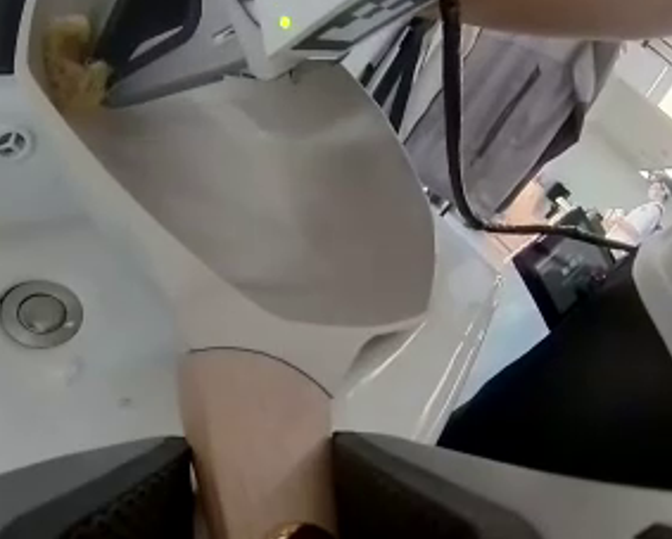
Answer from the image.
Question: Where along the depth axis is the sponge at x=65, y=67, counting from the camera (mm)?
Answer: About 138 millimeters

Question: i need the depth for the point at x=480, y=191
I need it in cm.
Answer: About 81.1 centimeters

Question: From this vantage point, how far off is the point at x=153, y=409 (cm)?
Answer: About 19.7 centimeters

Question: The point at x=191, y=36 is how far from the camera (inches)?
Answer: About 6.0 inches

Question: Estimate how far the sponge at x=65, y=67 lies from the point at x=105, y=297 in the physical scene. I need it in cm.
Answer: About 16.1 centimeters

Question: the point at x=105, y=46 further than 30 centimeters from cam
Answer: No

